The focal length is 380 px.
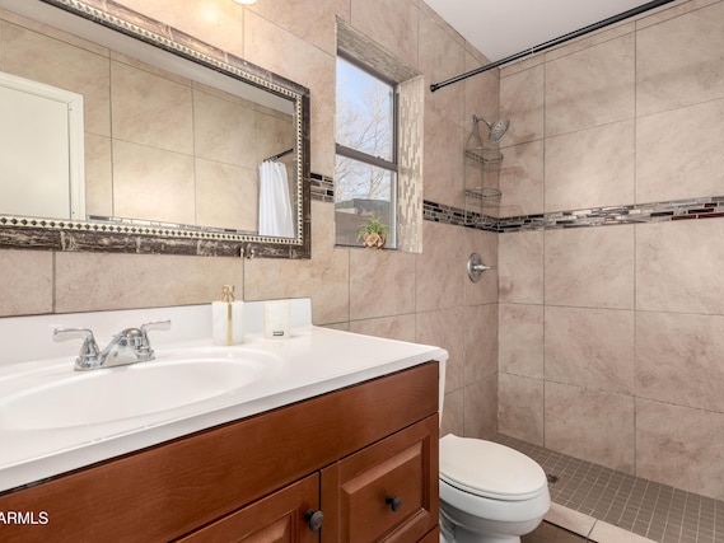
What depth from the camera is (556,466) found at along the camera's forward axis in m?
2.21

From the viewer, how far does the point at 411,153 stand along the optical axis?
203 centimetres

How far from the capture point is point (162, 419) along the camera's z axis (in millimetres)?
533

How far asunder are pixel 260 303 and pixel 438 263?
1.13 m

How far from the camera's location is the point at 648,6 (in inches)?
55.1

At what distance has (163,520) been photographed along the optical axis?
0.52 metres

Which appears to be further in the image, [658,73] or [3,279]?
[658,73]

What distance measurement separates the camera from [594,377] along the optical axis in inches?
87.7

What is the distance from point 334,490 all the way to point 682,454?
217cm

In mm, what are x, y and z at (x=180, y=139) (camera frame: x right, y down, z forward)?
(-522, -380, 1098)

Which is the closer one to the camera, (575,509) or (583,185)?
(575,509)

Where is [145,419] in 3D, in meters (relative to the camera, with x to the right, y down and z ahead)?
(-0.30, 0.21, 0.53)

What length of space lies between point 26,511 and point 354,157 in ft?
5.56

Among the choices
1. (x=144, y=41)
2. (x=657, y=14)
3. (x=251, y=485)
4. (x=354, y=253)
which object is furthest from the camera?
(x=657, y=14)

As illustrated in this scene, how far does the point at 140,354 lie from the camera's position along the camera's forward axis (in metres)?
0.88

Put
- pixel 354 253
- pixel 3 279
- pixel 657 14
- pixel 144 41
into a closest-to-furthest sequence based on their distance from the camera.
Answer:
pixel 3 279
pixel 144 41
pixel 354 253
pixel 657 14

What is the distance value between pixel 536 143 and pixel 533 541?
2179 millimetres

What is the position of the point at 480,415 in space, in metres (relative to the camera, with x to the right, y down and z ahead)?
(0.76, 0.92, 2.45)

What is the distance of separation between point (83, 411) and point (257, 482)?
398 mm

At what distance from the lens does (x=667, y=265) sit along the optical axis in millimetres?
1995

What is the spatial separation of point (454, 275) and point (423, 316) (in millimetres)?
370

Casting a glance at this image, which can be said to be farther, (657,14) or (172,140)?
(657,14)

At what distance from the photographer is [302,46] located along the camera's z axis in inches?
55.8
